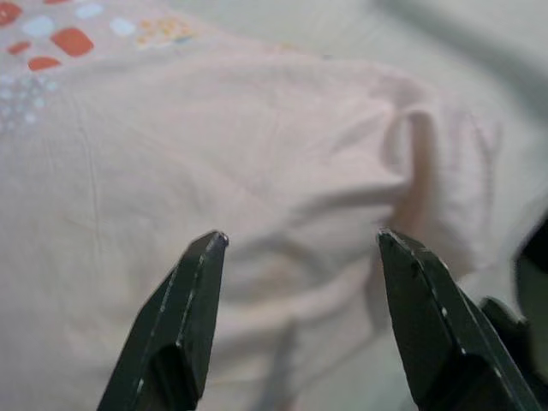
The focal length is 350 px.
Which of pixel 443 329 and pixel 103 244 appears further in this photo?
pixel 103 244

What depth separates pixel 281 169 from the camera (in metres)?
0.17

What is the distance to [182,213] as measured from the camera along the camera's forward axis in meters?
0.16

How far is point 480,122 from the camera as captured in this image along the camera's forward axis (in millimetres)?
202

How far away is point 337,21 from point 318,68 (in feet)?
0.69

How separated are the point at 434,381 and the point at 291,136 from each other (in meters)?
0.13

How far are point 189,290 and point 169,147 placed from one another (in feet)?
0.39

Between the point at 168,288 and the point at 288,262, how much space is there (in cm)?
8.7

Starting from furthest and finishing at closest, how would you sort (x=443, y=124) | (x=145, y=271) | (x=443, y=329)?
(x=443, y=124)
(x=145, y=271)
(x=443, y=329)

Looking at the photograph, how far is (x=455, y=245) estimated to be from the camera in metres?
0.19

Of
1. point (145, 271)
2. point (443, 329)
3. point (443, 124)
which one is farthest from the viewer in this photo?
point (443, 124)

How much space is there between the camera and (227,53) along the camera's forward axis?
234mm

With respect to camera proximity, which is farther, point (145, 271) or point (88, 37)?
point (88, 37)

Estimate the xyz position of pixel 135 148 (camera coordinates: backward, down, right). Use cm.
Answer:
(-18.4, -3.0, -7.3)

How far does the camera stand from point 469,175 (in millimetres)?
196

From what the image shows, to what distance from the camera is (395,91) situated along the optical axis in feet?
0.70

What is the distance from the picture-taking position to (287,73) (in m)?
0.22

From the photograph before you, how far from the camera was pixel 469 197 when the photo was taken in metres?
0.20

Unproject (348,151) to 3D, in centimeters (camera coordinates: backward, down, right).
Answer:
(-18.1, -2.8, 3.7)

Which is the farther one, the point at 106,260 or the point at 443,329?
the point at 106,260

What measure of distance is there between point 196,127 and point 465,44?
0.31 metres

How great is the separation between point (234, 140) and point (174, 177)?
3.6 centimetres

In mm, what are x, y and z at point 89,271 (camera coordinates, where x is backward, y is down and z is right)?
(-156, 29, -82)
